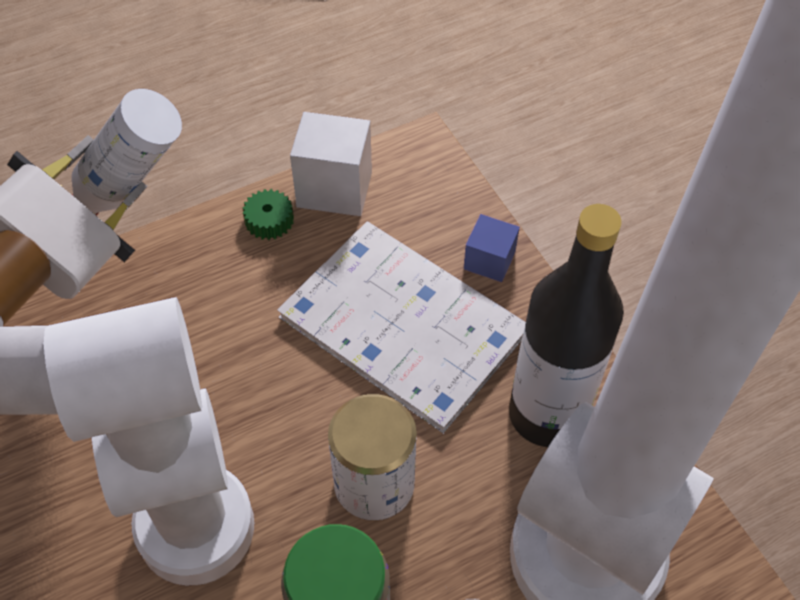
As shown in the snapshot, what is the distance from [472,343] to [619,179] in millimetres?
1181

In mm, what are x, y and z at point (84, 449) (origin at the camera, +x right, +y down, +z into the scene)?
(-297, 141, 957)

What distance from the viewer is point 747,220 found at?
507 millimetres

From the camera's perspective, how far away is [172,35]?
2313 mm

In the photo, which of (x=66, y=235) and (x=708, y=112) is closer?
(x=66, y=235)

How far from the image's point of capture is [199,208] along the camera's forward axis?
1114mm

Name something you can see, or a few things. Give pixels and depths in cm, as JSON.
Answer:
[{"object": "can", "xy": [373, 456], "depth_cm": 83.4}, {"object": "gear", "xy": [268, 214], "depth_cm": 108.2}]

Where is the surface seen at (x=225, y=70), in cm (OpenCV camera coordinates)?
(-38.6, -50.8, 225.3)

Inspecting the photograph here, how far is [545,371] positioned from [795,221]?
1.222 feet

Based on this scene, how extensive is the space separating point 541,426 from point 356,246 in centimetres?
28.3

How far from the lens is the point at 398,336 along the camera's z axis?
100.9cm

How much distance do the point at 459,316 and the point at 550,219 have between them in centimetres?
105.0

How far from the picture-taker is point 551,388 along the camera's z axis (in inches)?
34.10

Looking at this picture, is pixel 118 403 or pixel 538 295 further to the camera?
pixel 538 295

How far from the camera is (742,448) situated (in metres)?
1.76

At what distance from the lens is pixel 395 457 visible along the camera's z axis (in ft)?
2.74

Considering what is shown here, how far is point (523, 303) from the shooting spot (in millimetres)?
1048

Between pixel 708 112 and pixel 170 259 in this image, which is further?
pixel 708 112
